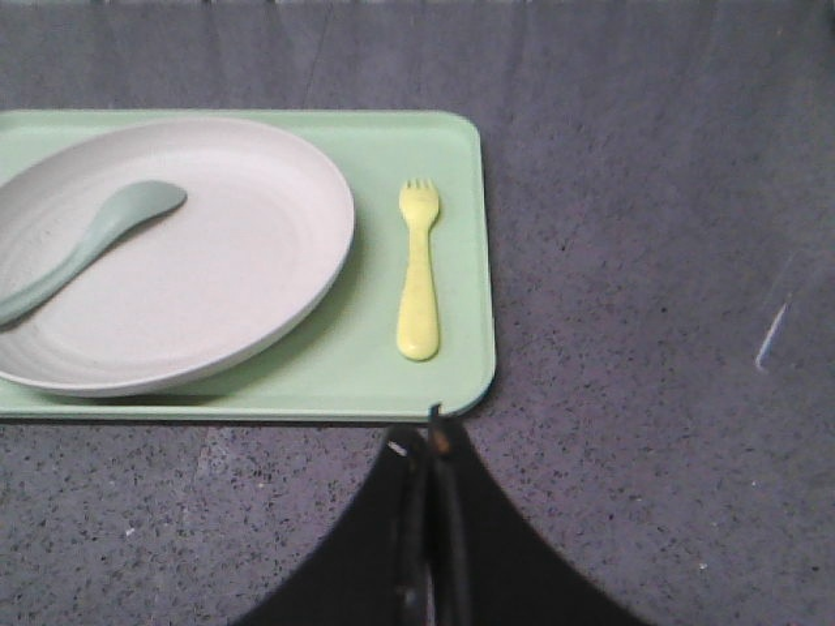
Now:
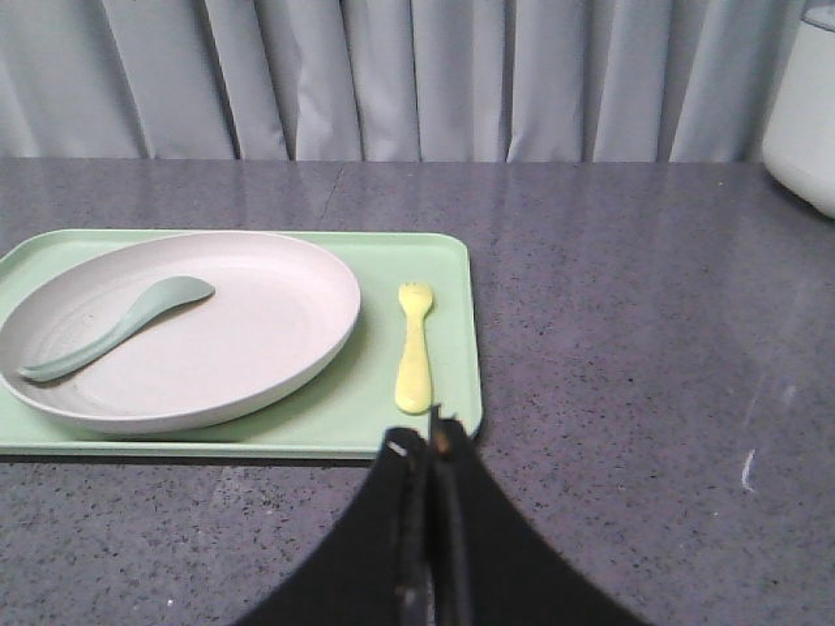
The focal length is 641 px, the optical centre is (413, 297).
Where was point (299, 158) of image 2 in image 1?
[280, 1]
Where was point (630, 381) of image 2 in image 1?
[664, 312]
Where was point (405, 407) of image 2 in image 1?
[408, 353]
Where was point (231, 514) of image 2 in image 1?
[219, 488]
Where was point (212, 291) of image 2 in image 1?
[183, 198]
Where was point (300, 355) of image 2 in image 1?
[289, 283]
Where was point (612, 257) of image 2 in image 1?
[648, 140]
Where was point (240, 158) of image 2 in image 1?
[210, 2]
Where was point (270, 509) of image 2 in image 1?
[261, 481]
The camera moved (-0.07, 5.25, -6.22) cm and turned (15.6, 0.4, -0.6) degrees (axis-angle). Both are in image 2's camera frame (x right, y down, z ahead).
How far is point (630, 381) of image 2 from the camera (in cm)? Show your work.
In image 1: (664, 312)
Lens distortion: small
Corrected for the turn = (664, 312) rotated by (-15.6, -0.4, 0.6) degrees = (669, 495)
Parallax in y = 495 - 381 = 114 px
Pixels from centre = 495 - 297 = 198 px
Depth = (focal length × move down - pixels from centre × move ahead) / parallax = (641 × 5.25 - 198 × (-6.22)) / 114 = (3365.25 - (-1231.56)) / 114 = 4596.81 / 114 = 40.3 cm
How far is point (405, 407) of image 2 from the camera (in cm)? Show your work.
In image 1: (408, 353)
Lens distortion: small
Corrected for the turn = (408, 353) rotated by (-15.6, -0.4, 0.6) degrees = (401, 538)
Parallax in y = 538 - 407 = 131 px
Pixels from centre = 538 - 297 = 241 px
Depth = (focal length × move down - pixels from centre × move ahead) / parallax = (641 × 5.25 - 241 × (-6.22)) / 131 = (3365.25 - (-1499.02)) / 131 = 4864.27 / 131 = 37.1 cm
